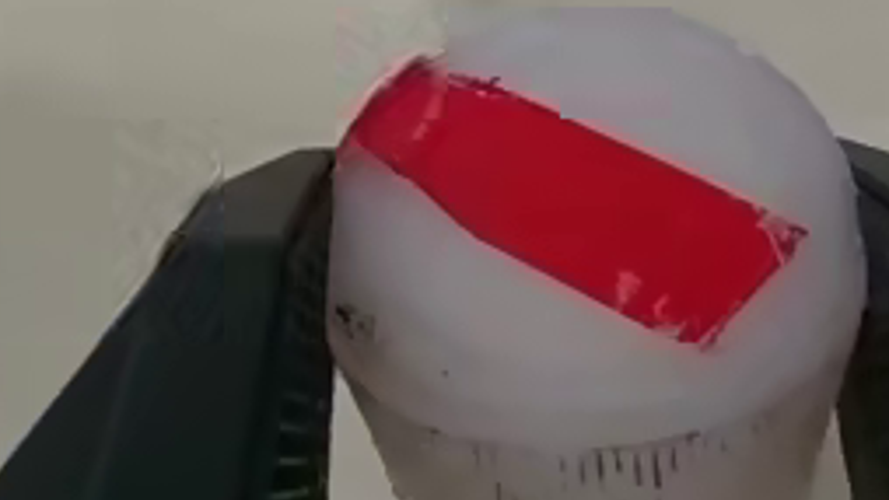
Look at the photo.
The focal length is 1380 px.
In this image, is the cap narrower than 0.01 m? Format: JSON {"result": false}
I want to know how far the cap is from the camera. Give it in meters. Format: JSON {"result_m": 0.076}
